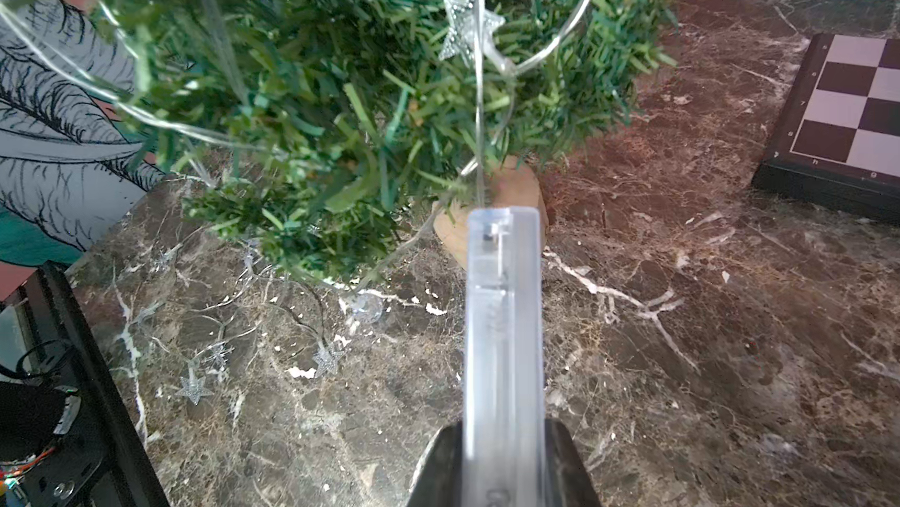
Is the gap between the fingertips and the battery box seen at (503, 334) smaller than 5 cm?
Yep.
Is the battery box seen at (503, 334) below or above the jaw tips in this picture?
Above.
